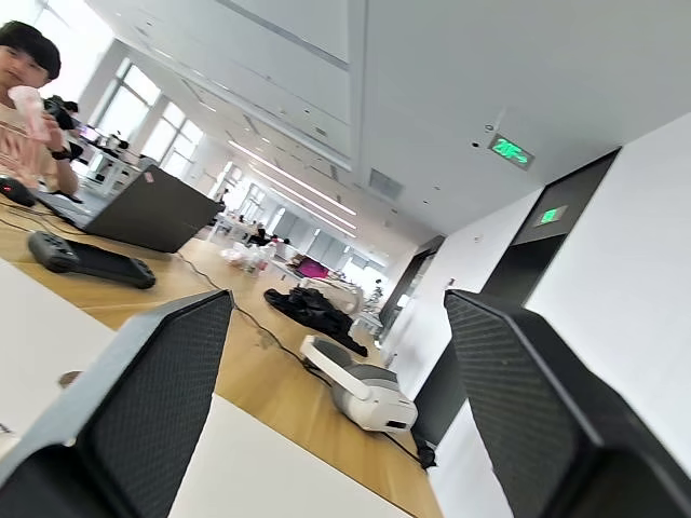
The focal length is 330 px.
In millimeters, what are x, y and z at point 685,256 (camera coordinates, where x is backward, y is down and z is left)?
(-1190, -84, -1261)

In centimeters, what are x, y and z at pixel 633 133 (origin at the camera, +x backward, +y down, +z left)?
(-193.5, -86.8, -172.9)

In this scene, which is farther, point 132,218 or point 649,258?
point 649,258

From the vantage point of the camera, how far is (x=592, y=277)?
5.278 feet

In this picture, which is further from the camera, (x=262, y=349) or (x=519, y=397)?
(x=262, y=349)

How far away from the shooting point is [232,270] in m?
1.408

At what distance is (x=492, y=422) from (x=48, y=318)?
502mm

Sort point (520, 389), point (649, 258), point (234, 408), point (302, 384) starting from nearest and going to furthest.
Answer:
1. point (520, 389)
2. point (234, 408)
3. point (302, 384)
4. point (649, 258)

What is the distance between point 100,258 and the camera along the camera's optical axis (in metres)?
0.595

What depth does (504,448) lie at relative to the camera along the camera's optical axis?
0.072 m

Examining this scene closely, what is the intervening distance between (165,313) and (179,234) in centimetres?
108.0

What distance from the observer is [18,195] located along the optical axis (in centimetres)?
71.7

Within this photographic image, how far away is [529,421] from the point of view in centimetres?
6.4

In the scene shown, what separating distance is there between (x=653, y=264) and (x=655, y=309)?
236mm

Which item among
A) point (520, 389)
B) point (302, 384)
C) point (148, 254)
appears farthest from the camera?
point (148, 254)

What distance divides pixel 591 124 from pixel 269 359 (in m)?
2.454

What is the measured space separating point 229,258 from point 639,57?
2207 millimetres

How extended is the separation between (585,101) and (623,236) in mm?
910

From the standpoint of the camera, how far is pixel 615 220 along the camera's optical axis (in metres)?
1.697

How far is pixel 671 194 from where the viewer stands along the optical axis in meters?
1.431

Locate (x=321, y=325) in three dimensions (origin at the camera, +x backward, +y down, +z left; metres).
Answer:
(-1.236, 0.176, 0.082)

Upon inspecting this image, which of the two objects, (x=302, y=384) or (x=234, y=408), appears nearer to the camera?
(x=234, y=408)

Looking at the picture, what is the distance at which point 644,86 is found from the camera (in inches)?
65.14
